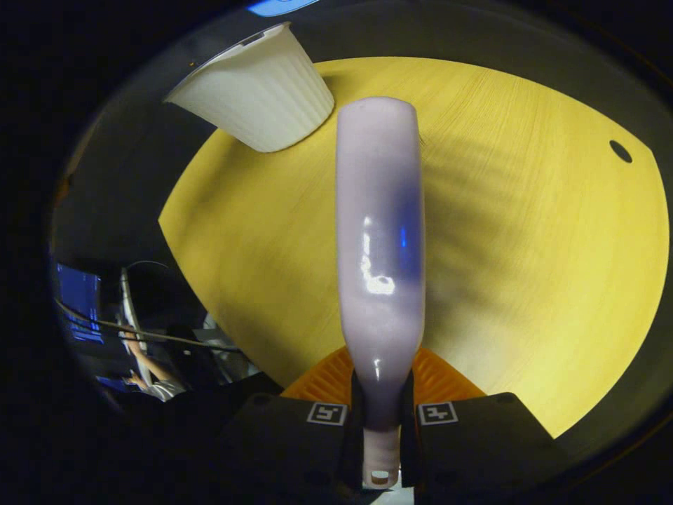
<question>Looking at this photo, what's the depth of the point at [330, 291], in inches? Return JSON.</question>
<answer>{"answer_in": 8.8}</answer>
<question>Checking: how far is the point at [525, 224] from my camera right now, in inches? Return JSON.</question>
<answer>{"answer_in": 6.0}</answer>
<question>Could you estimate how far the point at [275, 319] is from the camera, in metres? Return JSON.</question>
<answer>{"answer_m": 0.250}</answer>
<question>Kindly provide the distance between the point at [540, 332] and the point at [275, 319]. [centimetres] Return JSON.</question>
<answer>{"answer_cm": 28.4}</answer>
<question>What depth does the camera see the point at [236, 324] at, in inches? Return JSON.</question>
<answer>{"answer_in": 11.0}</answer>
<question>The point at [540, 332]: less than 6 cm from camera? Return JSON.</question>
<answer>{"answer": false}</answer>
